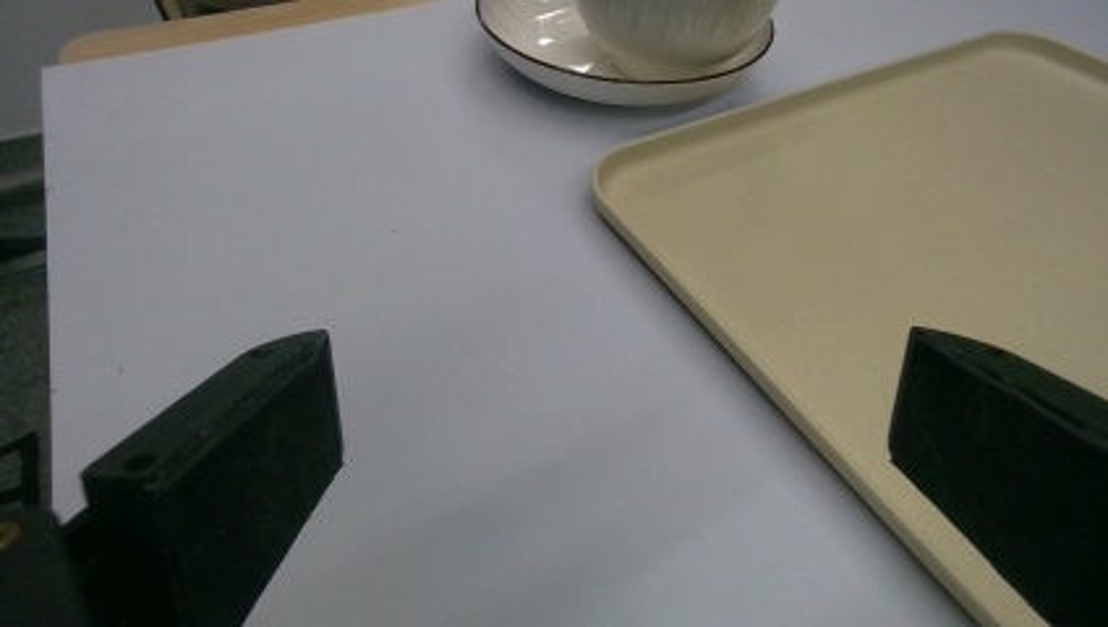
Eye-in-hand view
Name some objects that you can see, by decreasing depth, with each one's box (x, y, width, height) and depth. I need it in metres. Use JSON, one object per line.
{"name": "white saucer", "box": [476, 0, 298, 107], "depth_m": 0.358}
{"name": "beige tray", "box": [593, 34, 515, 590], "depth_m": 0.290}
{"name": "white cup", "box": [578, 0, 198, 81], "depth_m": 0.284}

